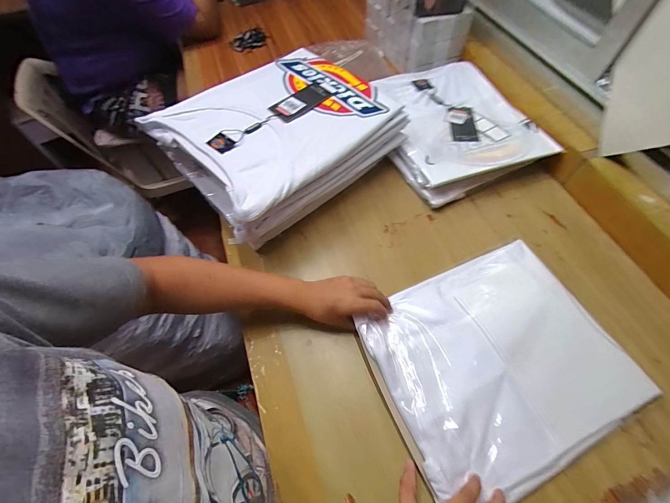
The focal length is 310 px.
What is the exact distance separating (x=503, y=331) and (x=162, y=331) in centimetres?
70.9

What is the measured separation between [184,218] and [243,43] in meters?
0.759

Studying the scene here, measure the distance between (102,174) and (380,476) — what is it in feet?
2.651

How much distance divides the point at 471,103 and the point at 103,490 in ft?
2.476

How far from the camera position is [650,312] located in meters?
0.461

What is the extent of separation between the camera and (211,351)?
3.172 ft

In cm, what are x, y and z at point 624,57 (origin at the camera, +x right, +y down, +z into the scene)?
(46.3, -30.9, 49.9)

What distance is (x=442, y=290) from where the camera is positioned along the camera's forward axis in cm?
46.3

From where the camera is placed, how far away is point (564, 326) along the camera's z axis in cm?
42.0

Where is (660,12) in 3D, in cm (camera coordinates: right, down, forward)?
(46.7, -34.3, 44.8)

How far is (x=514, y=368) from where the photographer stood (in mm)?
399

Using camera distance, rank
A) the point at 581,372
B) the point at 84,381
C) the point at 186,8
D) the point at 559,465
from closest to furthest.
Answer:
the point at 84,381 < the point at 559,465 < the point at 581,372 < the point at 186,8

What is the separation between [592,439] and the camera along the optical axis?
367mm

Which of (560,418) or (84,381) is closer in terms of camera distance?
(84,381)

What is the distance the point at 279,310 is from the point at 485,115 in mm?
542

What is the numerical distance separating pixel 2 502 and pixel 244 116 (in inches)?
19.77

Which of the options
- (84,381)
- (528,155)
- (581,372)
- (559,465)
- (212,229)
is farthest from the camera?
(212,229)

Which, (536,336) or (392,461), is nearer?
(392,461)

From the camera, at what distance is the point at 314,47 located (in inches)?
31.21

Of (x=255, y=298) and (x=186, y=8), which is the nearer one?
(x=255, y=298)

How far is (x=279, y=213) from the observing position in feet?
1.506

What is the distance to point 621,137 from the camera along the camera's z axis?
0.498 m

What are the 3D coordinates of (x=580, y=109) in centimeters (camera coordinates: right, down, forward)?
(45.5, -26.3, 58.0)
